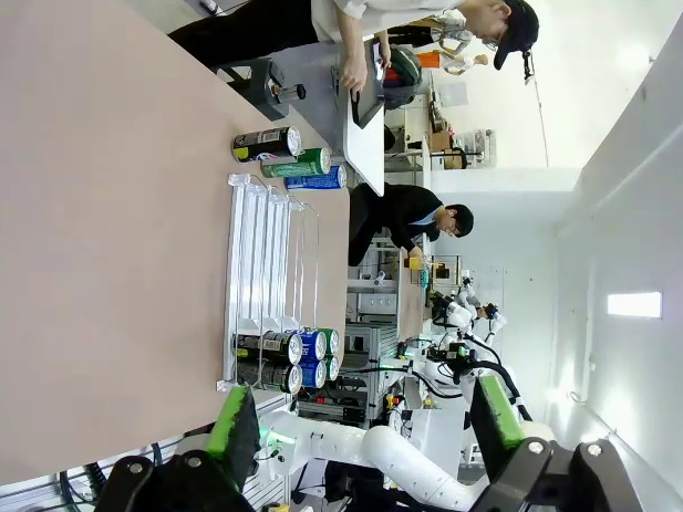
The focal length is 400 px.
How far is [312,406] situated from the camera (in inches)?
109.98

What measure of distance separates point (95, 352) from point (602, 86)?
229.06 inches

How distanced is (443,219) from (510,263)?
280.9 centimetres

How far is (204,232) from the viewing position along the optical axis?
1.998ft

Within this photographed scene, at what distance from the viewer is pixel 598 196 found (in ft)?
10.326

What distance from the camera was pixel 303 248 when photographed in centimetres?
96.9

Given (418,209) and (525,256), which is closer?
(418,209)

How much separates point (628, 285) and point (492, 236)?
8.518 feet

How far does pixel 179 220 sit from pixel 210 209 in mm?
76

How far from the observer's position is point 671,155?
6.177 feet

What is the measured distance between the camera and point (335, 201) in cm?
118.7

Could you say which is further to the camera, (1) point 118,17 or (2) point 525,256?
(2) point 525,256

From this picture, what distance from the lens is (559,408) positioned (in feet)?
13.507

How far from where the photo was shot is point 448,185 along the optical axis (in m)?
4.060

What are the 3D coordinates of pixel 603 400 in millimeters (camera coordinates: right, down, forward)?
(2376, 1303, 2912)

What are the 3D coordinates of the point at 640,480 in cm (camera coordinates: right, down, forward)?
(204.4, 152.2, 185.2)

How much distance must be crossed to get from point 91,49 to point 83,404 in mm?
425

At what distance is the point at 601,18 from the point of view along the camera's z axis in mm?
3969

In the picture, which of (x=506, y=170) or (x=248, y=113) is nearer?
(x=248, y=113)

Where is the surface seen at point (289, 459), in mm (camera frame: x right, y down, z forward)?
(-152, 598, 1068)

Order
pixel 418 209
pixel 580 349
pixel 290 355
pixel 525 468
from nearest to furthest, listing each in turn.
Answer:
pixel 525 468 → pixel 290 355 → pixel 418 209 → pixel 580 349

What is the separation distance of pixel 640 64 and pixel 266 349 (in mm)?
5658

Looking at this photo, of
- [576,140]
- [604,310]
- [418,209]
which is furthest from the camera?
[576,140]
